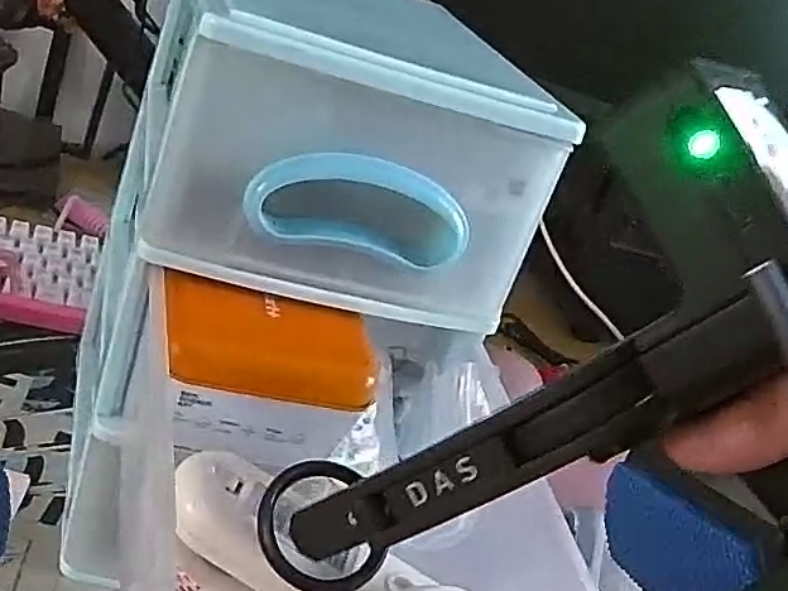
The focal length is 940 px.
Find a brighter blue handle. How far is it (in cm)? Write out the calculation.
Location: (344, 200)
Edge pixels: (249, 183), (469, 229)
Apparent size = √((469 − 249)² + (229 − 183)²) = 225 px
Real size ≈ 9.1 cm
Depth = focal length × real size / apparent size = 940 × 9.1 / 225 = 38.0 cm
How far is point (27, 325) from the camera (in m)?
0.627
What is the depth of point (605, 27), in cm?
65.2
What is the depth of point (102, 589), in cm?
44.4
